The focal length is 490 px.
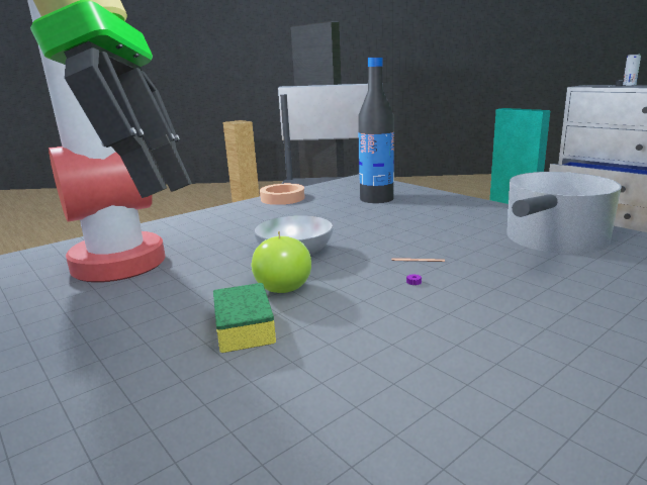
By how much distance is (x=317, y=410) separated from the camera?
446 millimetres

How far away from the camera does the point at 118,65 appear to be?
1.351 ft

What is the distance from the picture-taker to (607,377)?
0.464 m

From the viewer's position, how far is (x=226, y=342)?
0.540 metres

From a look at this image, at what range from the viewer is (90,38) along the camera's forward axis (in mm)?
356

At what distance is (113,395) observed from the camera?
19.10 inches

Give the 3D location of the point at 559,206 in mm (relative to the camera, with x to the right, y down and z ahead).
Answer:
(361, -55, 735)

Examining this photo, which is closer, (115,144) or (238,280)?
(115,144)

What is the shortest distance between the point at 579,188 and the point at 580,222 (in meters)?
0.155

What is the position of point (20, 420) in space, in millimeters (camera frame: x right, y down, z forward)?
(-273, 162, 459)

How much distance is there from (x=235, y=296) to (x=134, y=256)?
23.8 centimetres

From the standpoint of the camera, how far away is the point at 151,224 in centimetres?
100.7

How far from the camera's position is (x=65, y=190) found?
69.0 cm

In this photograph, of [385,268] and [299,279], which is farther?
[385,268]

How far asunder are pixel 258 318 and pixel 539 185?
1.997 ft

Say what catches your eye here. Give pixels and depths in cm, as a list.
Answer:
- bottle (375, 139): 103.1 cm
- pot (566, 214): 73.6 cm
- bowl (297, 230): 85.8 cm
- sponge (244, 317): 54.5 cm

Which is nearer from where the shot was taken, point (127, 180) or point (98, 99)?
point (98, 99)

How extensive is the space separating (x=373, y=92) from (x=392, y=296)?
20.92 inches
